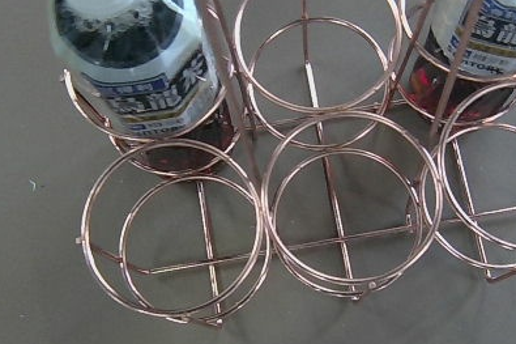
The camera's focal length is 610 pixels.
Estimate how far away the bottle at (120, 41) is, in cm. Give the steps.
True span ≈ 5.7 cm
Edge pixels: (62, 60), (199, 17)
Span in pixels = √((199 − 62)² + (60 − 17)²) = 144 px
Distance = focal length × true span ÷ span in pixels = 610 × 5.7 ÷ 144 = 24.1 cm
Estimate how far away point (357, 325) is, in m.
0.390
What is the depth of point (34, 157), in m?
0.422
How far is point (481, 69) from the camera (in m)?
0.305
